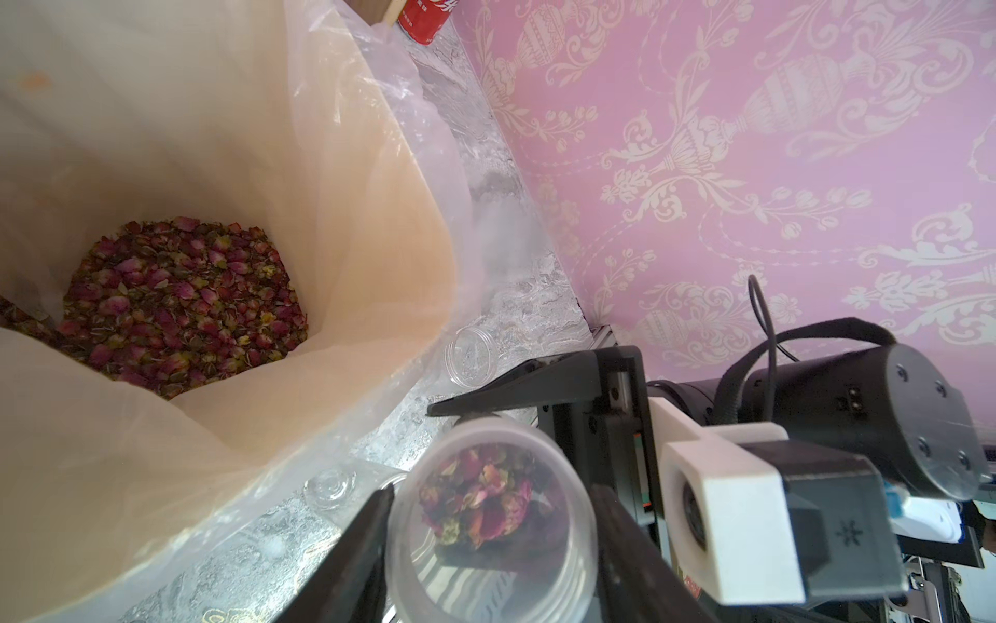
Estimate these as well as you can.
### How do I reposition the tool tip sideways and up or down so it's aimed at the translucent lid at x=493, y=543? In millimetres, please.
0mm to the left, 5mm down.

